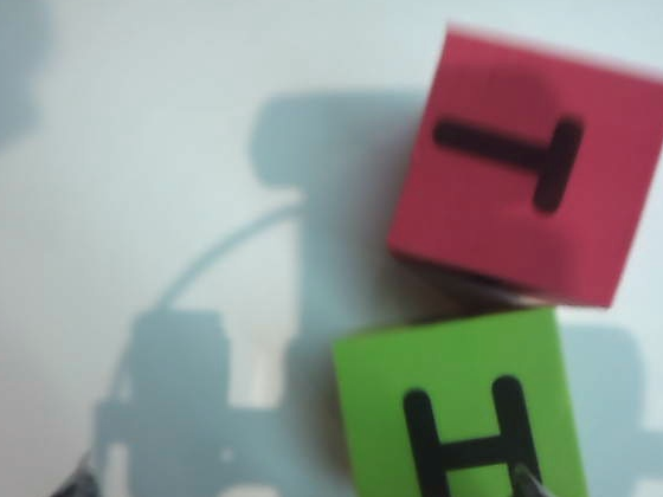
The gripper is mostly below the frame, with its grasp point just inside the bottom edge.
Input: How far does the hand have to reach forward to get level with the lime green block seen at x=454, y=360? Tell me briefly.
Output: 3.1 centimetres forward.
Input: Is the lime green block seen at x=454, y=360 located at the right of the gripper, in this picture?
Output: Yep.
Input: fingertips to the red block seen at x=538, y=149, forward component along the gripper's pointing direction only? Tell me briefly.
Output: Estimated 5.2 centimetres.
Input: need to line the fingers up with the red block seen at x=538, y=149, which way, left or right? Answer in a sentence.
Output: That's right.
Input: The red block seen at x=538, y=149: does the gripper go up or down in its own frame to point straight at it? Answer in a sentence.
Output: Go up.
